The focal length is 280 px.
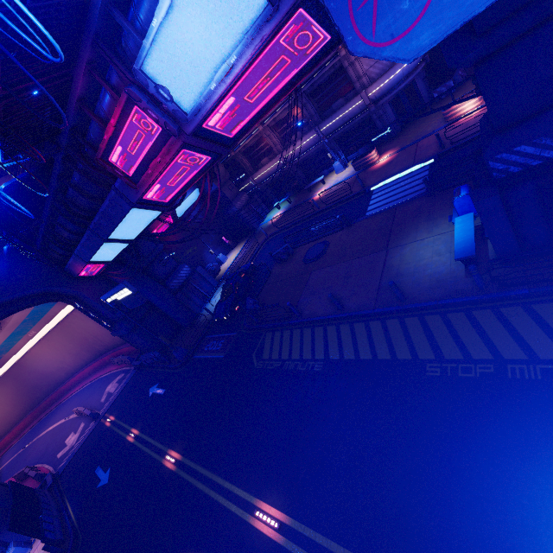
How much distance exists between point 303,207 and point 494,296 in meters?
20.4

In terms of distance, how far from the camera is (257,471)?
10.2 m

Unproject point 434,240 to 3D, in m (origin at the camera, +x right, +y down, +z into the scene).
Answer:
(6.99, -1.59, 12.25)

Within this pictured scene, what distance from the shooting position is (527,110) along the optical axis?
23.0 ft

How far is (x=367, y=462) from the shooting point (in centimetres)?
804

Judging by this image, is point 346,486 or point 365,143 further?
point 365,143

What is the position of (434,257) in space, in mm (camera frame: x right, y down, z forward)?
(6603, -814, 11578)

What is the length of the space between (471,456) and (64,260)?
26295mm

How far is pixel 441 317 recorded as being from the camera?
9664mm

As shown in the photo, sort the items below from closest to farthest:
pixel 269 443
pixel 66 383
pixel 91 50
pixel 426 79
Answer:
pixel 91 50 < pixel 269 443 < pixel 426 79 < pixel 66 383

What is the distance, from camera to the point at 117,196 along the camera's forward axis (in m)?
11.6

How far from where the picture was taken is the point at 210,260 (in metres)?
32.4

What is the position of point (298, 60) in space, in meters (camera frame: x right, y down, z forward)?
(0.50, -4.93, 6.33)

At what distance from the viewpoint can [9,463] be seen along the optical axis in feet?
112

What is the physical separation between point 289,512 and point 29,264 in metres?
23.7

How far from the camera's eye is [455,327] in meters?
9.11

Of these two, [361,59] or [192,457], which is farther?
[361,59]

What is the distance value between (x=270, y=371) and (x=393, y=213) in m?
11.1

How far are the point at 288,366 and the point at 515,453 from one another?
8.42 metres

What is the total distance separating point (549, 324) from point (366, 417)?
5730 mm

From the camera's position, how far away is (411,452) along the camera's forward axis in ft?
24.6

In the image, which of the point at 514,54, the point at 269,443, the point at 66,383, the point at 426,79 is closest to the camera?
the point at 514,54
